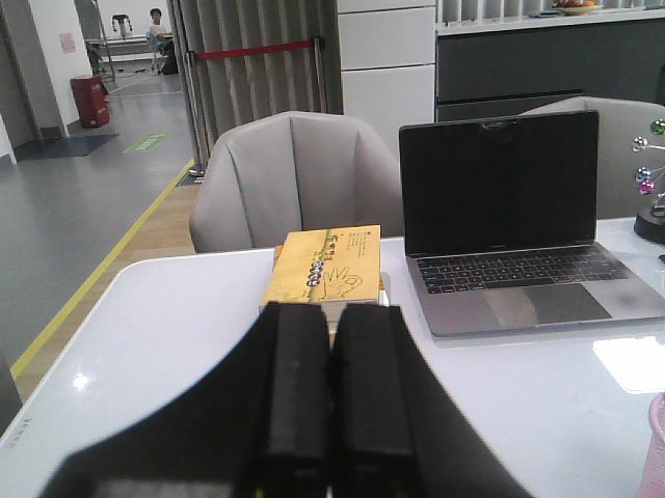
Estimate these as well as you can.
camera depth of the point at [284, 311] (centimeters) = 11
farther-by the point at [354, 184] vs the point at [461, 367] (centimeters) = 55
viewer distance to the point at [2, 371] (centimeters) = 72
